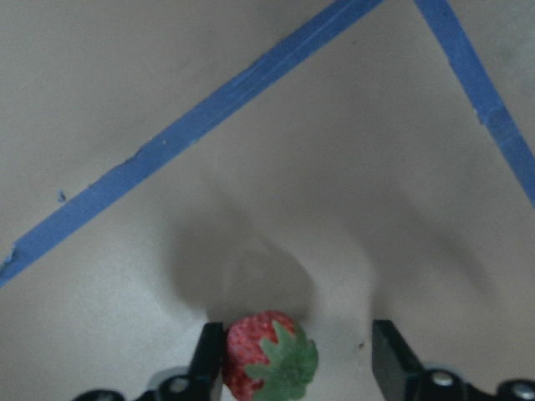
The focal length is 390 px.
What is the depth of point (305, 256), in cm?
15.1
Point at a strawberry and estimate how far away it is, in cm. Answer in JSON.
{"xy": [270, 363], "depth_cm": 13.0}
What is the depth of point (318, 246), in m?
0.150
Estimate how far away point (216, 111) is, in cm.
14.0
